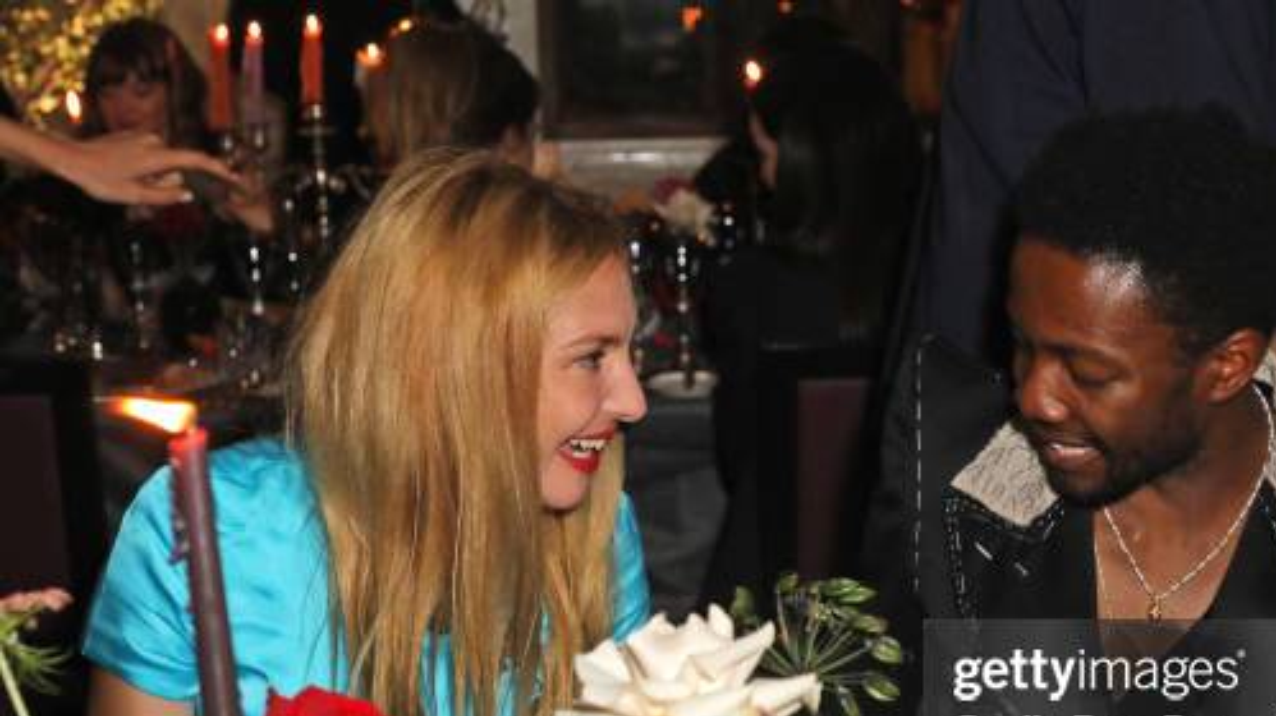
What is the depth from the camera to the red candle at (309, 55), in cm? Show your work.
Edge pixels: (310, 13), (311, 108)
Physical span parallel to the image plane ≈ 13.3 cm
Apparent span = sqrt((311 - 310)^2 + (108 - 13)^2) = 95 px
Focal length ≈ 3580 px
Distance from the camera = focal length * physical span / apparent span = 3580 * 13.3 / 95 = 501.2 cm
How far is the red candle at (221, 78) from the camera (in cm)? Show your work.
Edge pixels: (218, 23), (222, 132)
Physical span parallel to the image plane ≈ 15.6 cm
Apparent span = sqrt((222 - 218)^2 + (132 - 23)^2) = 109 px
Distance from the camera = focal length * physical span / apparent span = 3580 * 15.6 / 109 = 512.4 cm
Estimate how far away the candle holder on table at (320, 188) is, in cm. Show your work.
Edge pixels: (311, 104), (327, 249)
Physical span parallel to the image plane ≈ 21.8 cm
Apparent span = sqrt((327 - 311)^2 + (249 - 104)^2) = 146 px
Distance from the camera = focal length * physical span / apparent span = 3580 * 21.8 / 146 = 534.5 cm
